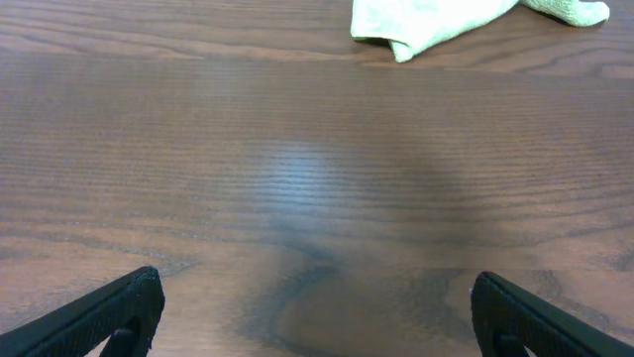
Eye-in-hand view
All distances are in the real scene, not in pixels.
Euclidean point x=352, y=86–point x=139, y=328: 23 centimetres
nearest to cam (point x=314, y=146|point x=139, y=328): point x=139, y=328
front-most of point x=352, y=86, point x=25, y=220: point x=25, y=220
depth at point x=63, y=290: 18 centimetres
